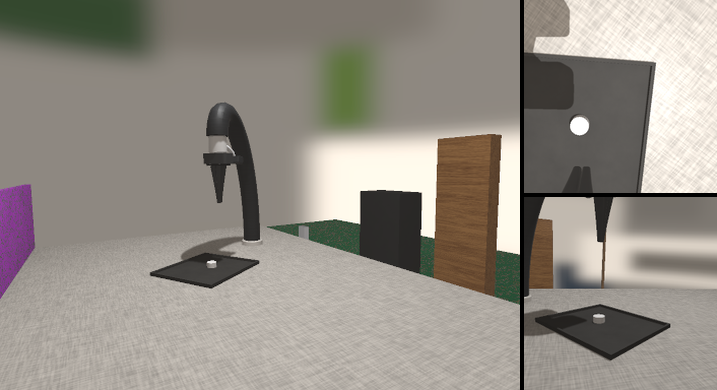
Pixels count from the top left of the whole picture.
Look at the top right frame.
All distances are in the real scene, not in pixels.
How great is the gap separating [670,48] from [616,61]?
94 mm

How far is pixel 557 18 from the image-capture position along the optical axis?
0.32 meters

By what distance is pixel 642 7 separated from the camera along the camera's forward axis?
1.102 feet

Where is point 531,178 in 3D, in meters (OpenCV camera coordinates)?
(-0.165, 0.152, 0.354)

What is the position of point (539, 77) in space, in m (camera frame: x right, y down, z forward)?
(-0.139, -0.034, 0.330)

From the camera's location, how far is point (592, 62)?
1.103ft

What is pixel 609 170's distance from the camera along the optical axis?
14.44 inches

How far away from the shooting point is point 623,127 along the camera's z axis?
35.8cm

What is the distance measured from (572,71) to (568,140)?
0.407 ft

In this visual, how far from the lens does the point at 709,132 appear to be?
379 millimetres

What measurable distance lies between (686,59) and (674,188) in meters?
0.24

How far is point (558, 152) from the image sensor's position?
352 millimetres

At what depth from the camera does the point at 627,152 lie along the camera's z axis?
366mm
